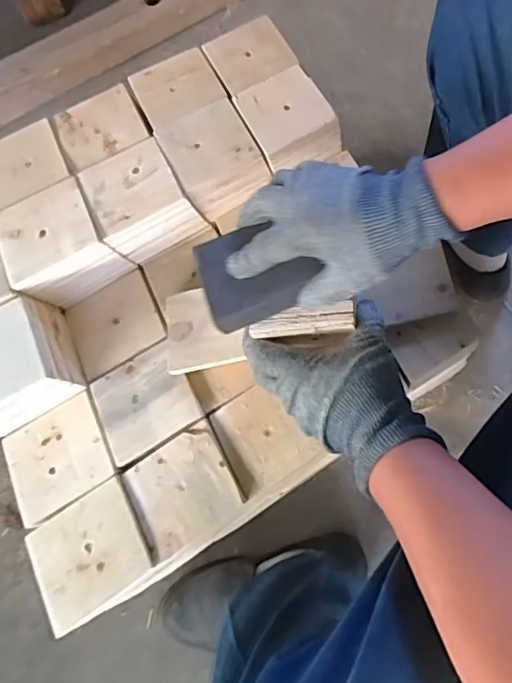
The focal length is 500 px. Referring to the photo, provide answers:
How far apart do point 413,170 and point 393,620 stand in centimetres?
29.3

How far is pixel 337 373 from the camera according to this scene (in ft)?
1.371

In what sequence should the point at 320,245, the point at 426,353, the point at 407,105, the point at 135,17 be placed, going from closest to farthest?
the point at 320,245
the point at 426,353
the point at 407,105
the point at 135,17

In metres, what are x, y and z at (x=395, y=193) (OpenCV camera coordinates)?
(0.104, -0.109, 0.342)

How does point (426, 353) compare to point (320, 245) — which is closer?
point (320, 245)

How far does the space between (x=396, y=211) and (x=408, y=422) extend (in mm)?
160

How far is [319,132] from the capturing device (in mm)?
512

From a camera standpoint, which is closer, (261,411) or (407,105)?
(261,411)

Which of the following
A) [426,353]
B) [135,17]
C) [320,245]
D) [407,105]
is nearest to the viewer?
[320,245]

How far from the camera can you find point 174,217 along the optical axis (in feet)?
1.790

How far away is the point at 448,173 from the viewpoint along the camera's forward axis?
0.322 metres

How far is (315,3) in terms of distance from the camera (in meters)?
0.922

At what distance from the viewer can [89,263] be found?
1.829 ft

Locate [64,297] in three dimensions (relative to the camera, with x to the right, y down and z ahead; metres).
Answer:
(-0.197, -0.061, 0.610)

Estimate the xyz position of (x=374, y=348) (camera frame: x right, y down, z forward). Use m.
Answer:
(0.103, 0.002, 0.422)

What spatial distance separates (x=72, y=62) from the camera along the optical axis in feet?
3.306

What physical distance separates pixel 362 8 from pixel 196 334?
0.825m

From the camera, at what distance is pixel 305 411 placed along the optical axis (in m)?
0.435

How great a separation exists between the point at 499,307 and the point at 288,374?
49.1 centimetres

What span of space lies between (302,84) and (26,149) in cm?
31.1

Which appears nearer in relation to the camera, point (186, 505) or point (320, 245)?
point (320, 245)

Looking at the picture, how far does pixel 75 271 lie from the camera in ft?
1.836

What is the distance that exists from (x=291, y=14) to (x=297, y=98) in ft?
1.899
